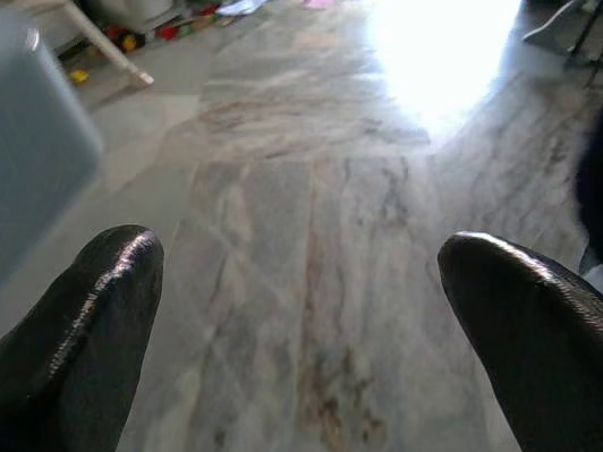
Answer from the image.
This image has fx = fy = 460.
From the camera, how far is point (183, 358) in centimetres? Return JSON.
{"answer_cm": 84.3}
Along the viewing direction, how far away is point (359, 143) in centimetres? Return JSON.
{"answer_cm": 124.2}
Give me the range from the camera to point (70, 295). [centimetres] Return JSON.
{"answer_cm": 6.9}
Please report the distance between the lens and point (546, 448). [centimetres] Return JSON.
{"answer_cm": 7.3}
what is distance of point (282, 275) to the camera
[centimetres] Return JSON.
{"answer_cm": 95.6}
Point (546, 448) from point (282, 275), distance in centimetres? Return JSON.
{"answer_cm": 88.9}
